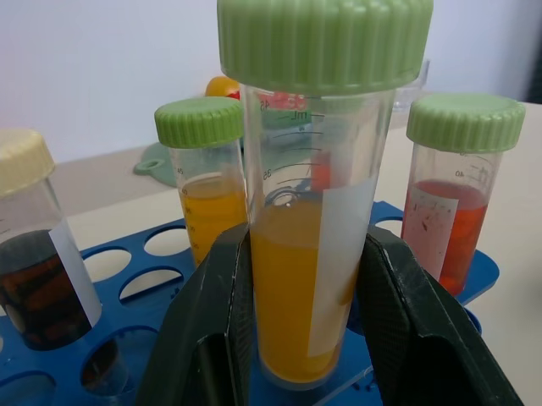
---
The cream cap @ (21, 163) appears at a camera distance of 3.5 in.
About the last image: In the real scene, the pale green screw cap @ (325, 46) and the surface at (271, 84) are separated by 0.5 in, point to point.
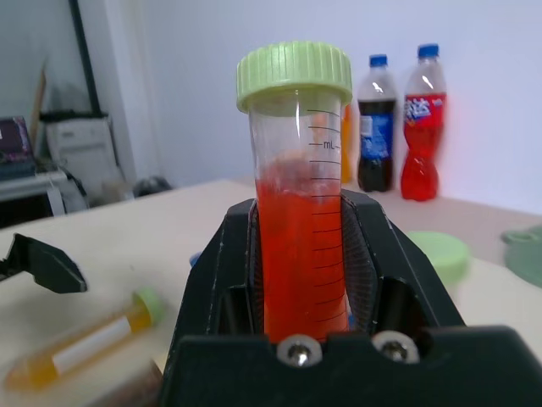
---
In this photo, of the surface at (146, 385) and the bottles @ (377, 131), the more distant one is the bottles @ (377, 131).
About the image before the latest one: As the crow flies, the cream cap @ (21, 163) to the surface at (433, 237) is 5.4 in.
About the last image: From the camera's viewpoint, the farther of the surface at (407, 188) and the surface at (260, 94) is the surface at (407, 188).
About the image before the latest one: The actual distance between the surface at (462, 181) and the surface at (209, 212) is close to 3.8 in.
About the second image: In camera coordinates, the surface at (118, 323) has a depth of 11.0 in.
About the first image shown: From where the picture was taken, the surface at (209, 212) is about 5.6 in away.
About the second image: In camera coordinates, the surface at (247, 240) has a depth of 3.1 in.
